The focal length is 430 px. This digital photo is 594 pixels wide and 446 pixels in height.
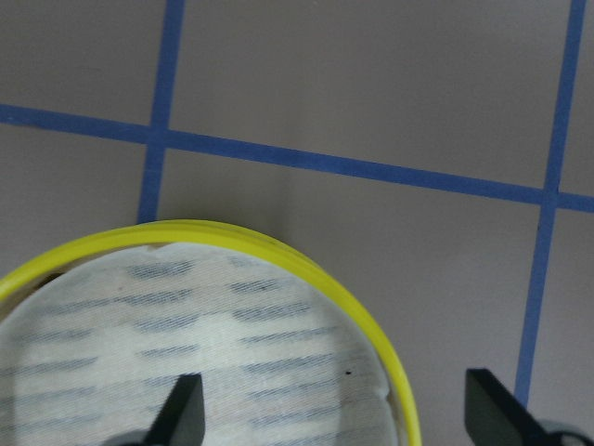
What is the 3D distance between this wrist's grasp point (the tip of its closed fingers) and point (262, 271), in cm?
7.5

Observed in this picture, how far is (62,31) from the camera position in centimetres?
22.5

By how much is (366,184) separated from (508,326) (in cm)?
12.3

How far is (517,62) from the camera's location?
25.6 centimetres

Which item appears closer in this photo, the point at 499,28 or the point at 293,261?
the point at 293,261

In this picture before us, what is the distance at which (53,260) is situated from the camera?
7.33 inches

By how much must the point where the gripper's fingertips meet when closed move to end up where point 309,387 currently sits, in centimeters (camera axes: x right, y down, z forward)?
(-0.7, 2.8, 6.5)

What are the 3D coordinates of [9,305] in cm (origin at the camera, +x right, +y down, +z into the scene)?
(-13.8, 4.0, 20.1)

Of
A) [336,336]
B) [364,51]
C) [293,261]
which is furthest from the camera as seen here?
[364,51]

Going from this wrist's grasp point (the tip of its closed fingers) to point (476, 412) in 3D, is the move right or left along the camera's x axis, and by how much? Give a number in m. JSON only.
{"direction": "right", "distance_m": 0.045}

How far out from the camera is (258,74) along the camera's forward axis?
0.238 m

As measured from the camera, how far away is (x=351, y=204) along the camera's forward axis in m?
0.246

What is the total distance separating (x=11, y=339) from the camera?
0.203 m

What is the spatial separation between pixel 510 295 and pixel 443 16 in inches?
6.73

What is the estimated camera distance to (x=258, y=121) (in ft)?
0.781

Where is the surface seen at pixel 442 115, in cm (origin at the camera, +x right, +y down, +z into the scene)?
(8.2, -6.1, 25.1)

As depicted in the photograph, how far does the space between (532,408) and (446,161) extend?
0.527ft

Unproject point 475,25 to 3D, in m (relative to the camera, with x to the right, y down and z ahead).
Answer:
(0.102, -0.115, 0.253)

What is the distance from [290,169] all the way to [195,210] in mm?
57

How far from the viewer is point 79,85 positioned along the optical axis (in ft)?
0.742

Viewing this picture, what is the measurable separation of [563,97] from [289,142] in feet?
0.561

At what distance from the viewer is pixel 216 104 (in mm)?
235

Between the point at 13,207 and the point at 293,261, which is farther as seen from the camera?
the point at 13,207

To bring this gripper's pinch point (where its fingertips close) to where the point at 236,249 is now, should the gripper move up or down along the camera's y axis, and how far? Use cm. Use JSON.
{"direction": "up", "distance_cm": 4.7}

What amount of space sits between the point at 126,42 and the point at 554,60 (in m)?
0.249

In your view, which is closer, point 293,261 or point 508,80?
point 293,261

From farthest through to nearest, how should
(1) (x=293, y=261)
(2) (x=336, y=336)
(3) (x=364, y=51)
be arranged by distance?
(3) (x=364, y=51), (2) (x=336, y=336), (1) (x=293, y=261)
